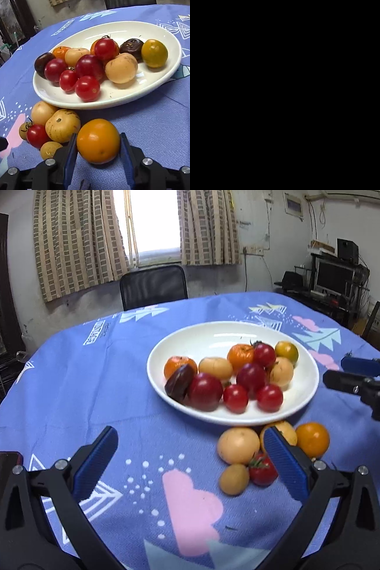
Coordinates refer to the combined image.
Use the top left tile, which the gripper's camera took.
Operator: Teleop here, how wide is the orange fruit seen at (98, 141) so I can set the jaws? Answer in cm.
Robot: 3.7 cm.
